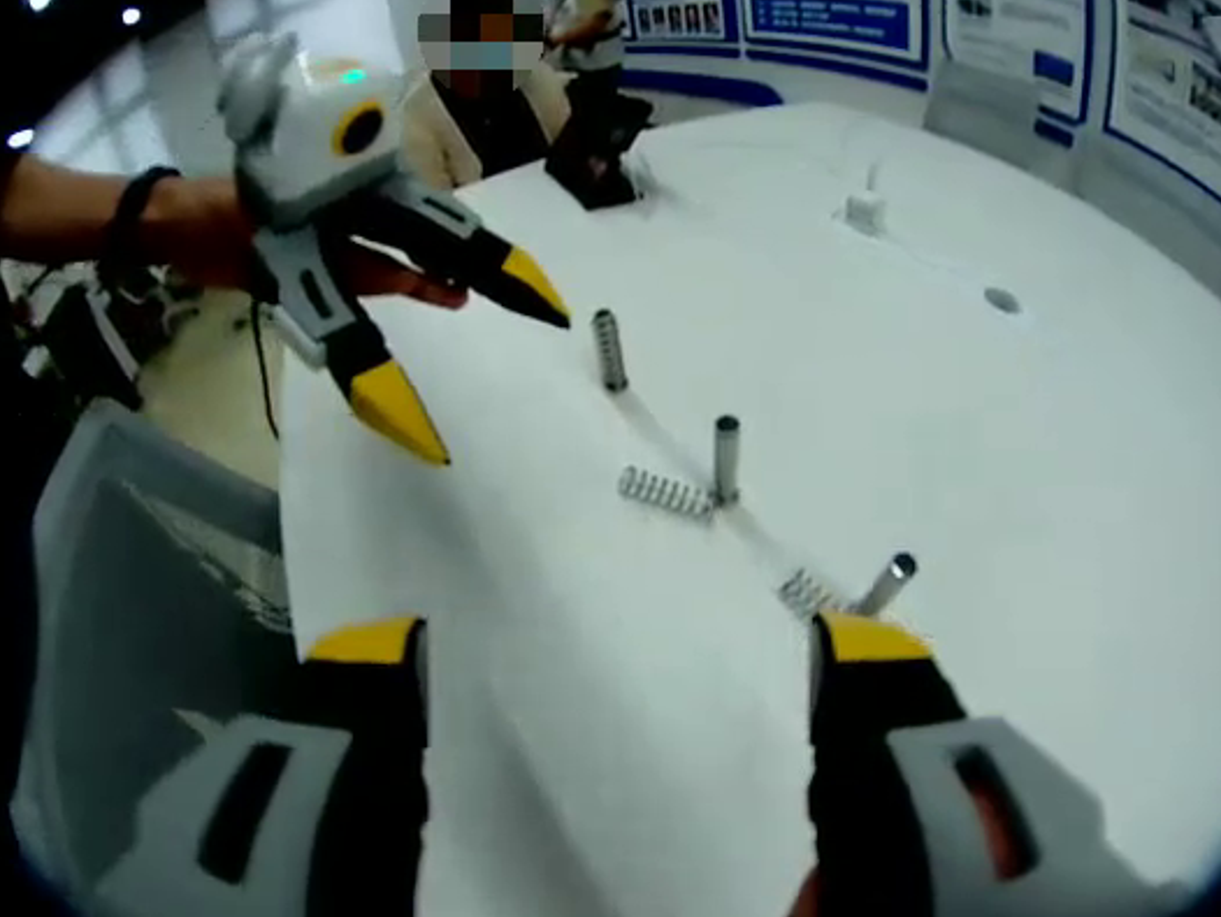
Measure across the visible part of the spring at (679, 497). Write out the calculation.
Physical size ~ 5.2 cm
Edge pixels: (621, 479), (712, 508)
Apparent size = sqrt((712 - 621)**2 + (508 - 479)**2) = 96 px
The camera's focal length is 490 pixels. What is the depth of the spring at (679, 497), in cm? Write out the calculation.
Depth = focal length * physical size / apparent size = 490 * 5.2 / 96 = 26.5 cm
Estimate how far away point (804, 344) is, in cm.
33.0
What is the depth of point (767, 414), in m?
0.289
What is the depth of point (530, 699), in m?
0.185
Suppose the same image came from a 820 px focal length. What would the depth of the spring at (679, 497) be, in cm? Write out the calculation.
Depth = focal length * physical size / apparent size = 820 * 5.2 / 96 = 44.4 cm
